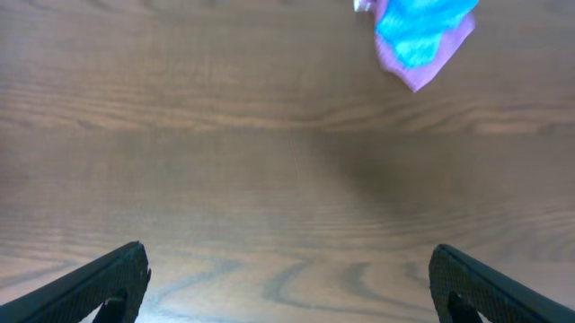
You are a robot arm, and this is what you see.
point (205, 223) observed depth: 0.368 m
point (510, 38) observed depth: 0.496 m
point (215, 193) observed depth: 0.382 m
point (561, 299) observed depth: 0.351 m
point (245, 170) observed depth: 0.395 m
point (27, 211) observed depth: 0.365 m
